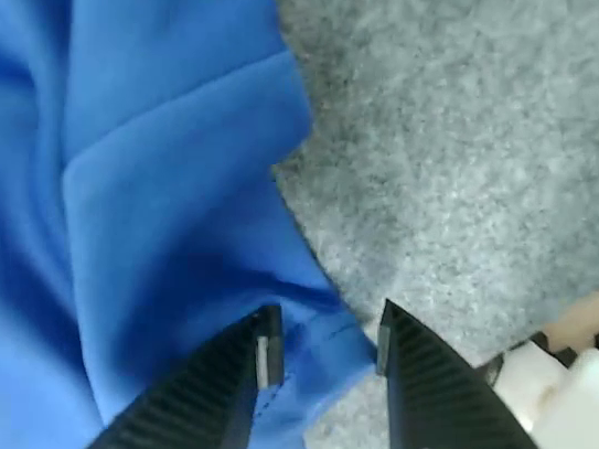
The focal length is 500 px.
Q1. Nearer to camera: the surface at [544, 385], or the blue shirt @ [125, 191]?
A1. blue shirt @ [125, 191]

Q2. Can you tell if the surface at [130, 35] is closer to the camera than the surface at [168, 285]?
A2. yes

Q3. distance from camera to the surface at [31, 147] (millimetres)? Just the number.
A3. 85

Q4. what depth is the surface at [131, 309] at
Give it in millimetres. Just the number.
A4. 100

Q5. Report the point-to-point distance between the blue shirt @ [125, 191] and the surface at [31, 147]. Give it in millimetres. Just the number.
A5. 17

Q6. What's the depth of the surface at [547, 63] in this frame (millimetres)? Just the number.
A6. 118

